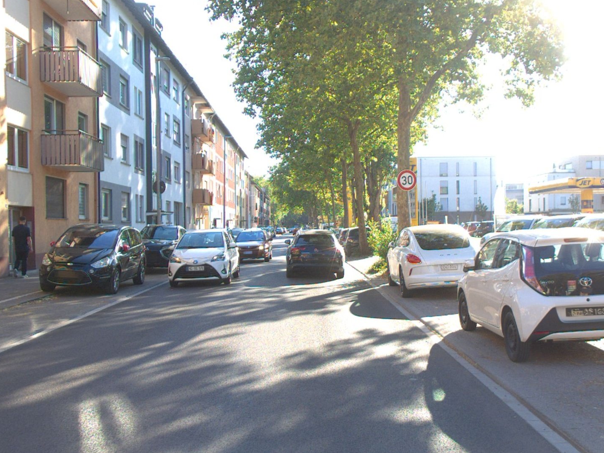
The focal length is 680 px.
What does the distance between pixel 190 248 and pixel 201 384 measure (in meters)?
12.8

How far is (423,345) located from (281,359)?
2115mm

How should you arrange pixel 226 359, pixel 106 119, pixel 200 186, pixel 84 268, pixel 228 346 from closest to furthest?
pixel 226 359 < pixel 228 346 < pixel 84 268 < pixel 106 119 < pixel 200 186

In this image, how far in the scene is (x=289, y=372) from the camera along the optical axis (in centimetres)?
767

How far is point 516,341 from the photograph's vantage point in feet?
26.3

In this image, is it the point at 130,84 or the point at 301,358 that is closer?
the point at 301,358

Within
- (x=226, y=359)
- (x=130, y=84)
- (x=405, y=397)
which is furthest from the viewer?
(x=130, y=84)

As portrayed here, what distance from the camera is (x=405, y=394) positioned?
670 cm

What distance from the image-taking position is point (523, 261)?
7992 mm

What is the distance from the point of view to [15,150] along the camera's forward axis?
2359 centimetres

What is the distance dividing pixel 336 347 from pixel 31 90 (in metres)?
18.2

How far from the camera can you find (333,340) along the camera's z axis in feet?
32.3

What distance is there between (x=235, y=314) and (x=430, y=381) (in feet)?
20.9

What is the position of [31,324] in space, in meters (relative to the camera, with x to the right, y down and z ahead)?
(-4.85, 1.68, 12.38)

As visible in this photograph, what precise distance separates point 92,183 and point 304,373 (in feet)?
78.8

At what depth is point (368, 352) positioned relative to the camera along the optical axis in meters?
8.83

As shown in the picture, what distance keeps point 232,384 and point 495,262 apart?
12.3 feet

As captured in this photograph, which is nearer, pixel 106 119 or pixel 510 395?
pixel 510 395

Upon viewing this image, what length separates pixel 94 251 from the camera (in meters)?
17.2

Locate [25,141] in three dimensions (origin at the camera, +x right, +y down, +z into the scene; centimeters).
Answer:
(-939, -276, 2344)

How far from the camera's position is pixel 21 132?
22650 millimetres

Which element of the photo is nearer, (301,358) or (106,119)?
(301,358)

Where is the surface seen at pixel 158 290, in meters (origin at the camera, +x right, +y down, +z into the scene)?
(-3.97, 1.68, 18.95)
